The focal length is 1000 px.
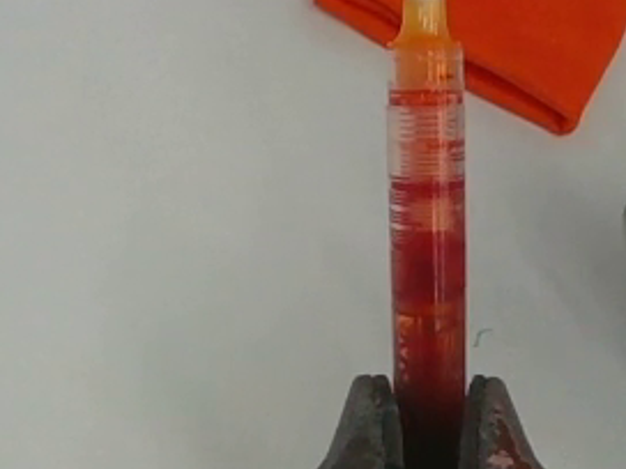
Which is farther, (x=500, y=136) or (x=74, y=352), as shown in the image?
(x=500, y=136)

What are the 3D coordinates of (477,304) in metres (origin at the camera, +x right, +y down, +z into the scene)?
(0.072, 0.031, 0.426)

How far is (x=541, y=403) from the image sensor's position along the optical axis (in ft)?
1.342

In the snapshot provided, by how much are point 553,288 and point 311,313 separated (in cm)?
10.9

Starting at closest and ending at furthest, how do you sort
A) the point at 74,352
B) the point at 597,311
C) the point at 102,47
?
the point at 74,352
the point at 597,311
the point at 102,47

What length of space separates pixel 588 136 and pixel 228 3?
0.600ft

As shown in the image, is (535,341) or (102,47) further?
(102,47)

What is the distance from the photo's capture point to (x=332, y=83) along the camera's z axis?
0.470m

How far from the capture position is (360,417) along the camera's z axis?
12.1 centimetres

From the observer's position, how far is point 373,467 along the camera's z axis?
10.5cm

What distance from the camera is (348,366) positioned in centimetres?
40.9

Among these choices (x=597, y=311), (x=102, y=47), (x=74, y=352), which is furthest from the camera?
(x=102, y=47)

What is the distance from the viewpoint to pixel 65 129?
44.6 cm

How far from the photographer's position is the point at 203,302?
1.365 feet

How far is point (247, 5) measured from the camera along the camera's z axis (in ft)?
1.592

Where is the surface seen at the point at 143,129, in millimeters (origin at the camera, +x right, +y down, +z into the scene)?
(-72, -45, 450)

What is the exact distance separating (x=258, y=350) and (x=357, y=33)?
0.168m

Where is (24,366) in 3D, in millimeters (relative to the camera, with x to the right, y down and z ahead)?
(-109, 51, 398)

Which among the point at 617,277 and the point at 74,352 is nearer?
the point at 74,352

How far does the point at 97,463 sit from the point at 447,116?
0.976 feet

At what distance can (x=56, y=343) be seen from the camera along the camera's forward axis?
0.403m

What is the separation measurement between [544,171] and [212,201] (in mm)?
153

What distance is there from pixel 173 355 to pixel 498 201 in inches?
6.30
